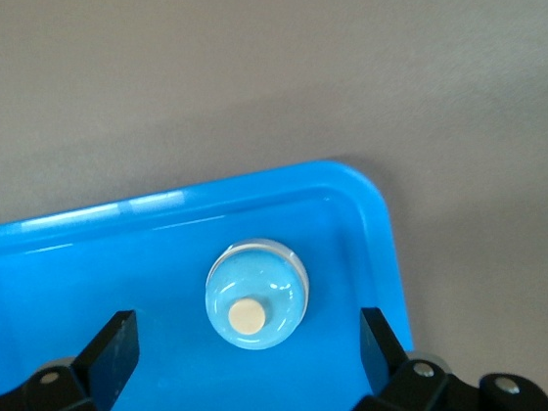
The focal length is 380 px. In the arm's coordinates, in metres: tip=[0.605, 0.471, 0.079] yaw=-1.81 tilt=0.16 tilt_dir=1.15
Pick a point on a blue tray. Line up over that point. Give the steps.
Blue tray: pixel (43, 281)
Going straight down, the gripper lands at: (266, 278)
Gap right in the picture: about -0.164 m
Gap up in the picture: about -0.020 m
Picture right, in the arm's axes = (cos(yaw), sin(yaw)) = (cos(-1.81), sin(-1.81)) = (-0.237, -0.972)
Picture up, in the arm's axes = (-sin(yaw), cos(yaw)) = (0.972, -0.237)
Move = gap right * picture right + gap up * picture up = -0.164 * (-0.237, -0.972) + (-0.020) * (0.972, -0.237) = (0.019, 0.164) m
Goal = tip + move = (0.605, 0.471) + (0.019, 0.164) = (0.624, 0.635) m
Distance to move = sqrt(0.019^2 + 0.164^2) = 0.165 m
Lined up before moving (within 0.02 m)? 0.165 >= 0.02, so no
